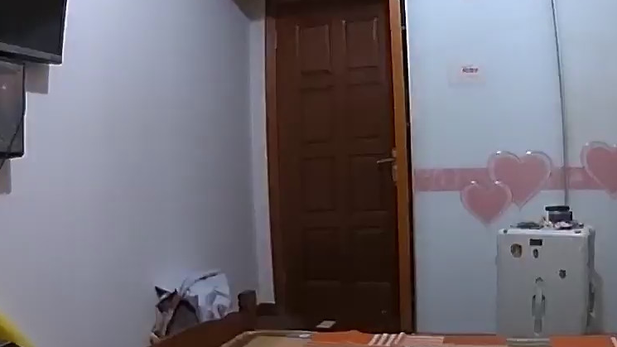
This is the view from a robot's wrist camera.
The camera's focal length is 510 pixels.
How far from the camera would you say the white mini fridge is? 1822 millimeters
